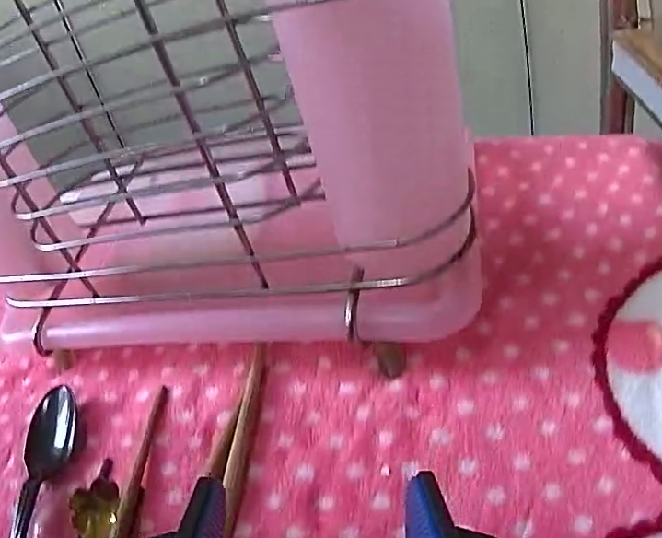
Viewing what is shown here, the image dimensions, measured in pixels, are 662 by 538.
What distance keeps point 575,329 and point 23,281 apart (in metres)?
0.275

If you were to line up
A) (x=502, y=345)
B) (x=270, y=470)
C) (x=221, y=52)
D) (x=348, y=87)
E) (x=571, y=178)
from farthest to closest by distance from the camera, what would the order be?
(x=221, y=52) → (x=571, y=178) → (x=502, y=345) → (x=270, y=470) → (x=348, y=87)

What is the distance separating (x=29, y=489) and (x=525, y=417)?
229 mm

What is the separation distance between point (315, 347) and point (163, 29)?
86.0 centimetres

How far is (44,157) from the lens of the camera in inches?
43.21

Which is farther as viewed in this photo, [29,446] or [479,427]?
[29,446]

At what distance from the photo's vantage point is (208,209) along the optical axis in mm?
294

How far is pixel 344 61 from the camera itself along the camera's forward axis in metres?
0.164

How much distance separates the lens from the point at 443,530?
98mm

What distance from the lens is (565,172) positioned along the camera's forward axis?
1.013ft

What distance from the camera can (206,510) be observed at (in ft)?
0.335

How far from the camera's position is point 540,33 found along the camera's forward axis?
0.902 m

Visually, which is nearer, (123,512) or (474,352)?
(123,512)

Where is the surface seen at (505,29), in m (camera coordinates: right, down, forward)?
(0.303, -0.427, 0.906)

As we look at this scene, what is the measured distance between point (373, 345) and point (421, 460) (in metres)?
0.063

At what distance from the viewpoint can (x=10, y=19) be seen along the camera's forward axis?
889 millimetres

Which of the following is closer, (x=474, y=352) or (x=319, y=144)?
(x=319, y=144)

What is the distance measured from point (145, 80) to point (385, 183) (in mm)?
935

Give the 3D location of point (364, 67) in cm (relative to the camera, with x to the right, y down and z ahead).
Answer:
(1.0, -6.2, 16.6)

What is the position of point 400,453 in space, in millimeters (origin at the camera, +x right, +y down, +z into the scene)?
(28, 71, 212)

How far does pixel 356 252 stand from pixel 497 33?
85.6 centimetres

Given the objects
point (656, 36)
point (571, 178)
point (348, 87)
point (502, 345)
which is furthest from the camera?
point (656, 36)

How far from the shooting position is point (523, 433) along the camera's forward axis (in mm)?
206
